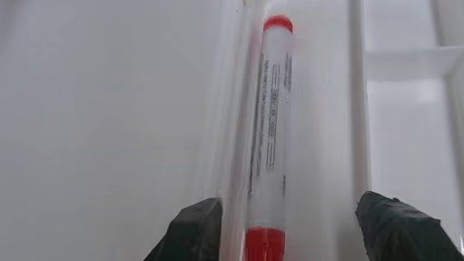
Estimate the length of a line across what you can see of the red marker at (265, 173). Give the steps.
Actual size: about 1.3 cm
Opposite edges: (249, 173), (286, 175)
Apparent size = sqrt((286 - 249)^2 + (175 - 173)^2) = 37 px
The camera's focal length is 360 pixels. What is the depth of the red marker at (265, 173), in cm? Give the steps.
Distance from the camera = focal length * actual size / apparent size = 360 * 1.3 / 37 = 12.6 cm
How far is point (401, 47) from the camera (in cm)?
15.4
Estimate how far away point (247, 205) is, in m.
0.133
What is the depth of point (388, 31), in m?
0.159
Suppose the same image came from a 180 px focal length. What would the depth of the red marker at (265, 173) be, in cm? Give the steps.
Distance from the camera = focal length * actual size / apparent size = 180 * 1.3 / 37 = 6.3 cm
